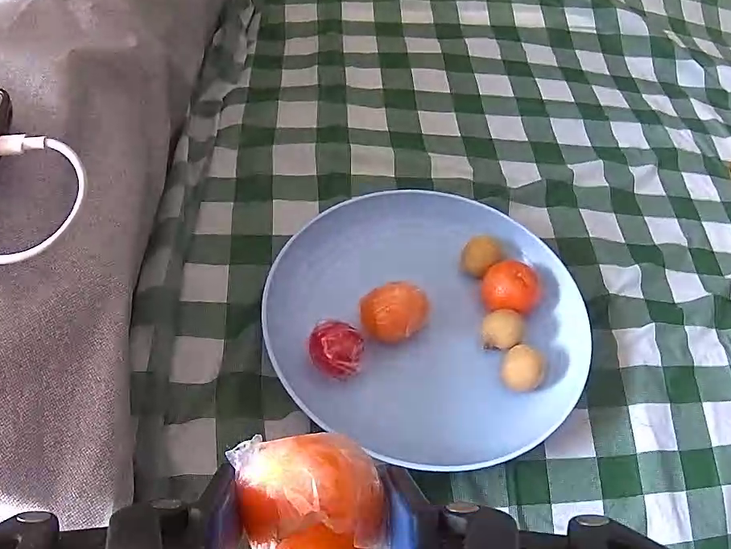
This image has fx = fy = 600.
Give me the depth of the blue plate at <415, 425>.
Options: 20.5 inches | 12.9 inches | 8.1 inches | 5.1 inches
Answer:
12.9 inches
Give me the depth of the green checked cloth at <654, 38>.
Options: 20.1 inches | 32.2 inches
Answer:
20.1 inches
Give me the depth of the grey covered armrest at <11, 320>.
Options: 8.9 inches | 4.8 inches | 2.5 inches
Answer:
8.9 inches
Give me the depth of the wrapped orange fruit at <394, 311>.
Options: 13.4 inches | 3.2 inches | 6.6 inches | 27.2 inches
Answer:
13.4 inches
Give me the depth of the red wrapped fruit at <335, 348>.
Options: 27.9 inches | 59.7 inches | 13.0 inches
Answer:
13.0 inches
